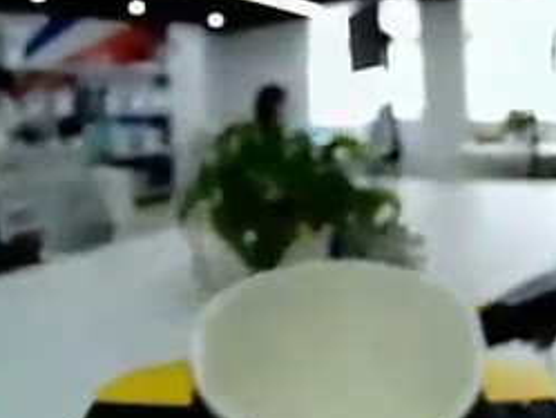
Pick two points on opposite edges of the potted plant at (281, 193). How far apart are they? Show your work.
Real span ~ 31.5 cm
Opposite edges: (182, 217), (356, 175)
Apparent span = sqrt((356 - 182)**2 + (217 - 175)**2) = 179 px
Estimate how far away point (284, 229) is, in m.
0.786
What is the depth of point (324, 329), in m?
0.112
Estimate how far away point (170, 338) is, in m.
0.653
